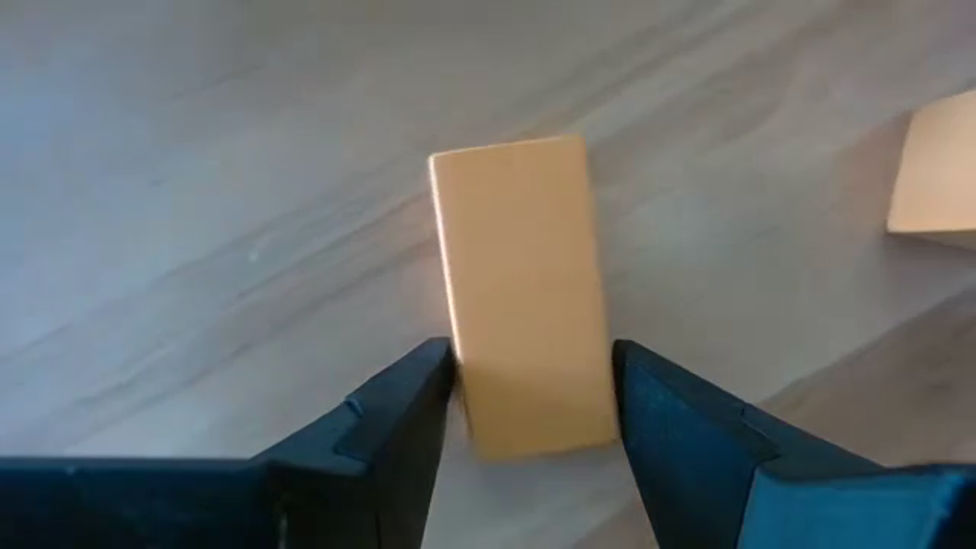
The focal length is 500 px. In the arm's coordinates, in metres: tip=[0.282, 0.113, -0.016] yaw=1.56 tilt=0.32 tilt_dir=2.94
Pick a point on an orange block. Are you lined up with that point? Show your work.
Orange block: at (522, 290)
Where the gripper would land: (537, 365)
Offset right in the picture ≈ -0.004 m
Offset up in the picture ≈ 0.018 m
Picture right, in the arm's axes = (cos(yaw), sin(yaw)) = (cos(1.56), sin(1.56)) = (0.011, 1.000)
Picture up, in the arm's axes = (-sin(yaw), cos(yaw)) = (-1.000, 0.011)
Move = offset right × picture right + offset up × picture up = -0.004 × (0.011, 1.000) + 0.018 × (-1.000, 0.011) = (-0.018, -0.004) m
New position = tip + move = (0.282, 0.113) + (-0.018, -0.004) = (0.264, 0.109) m
Distance to move = √((-0.018)² + (-0.004)²) = 0.018 m
Lined up (within 0.02 m)? 0.018 < 0.02, so yes
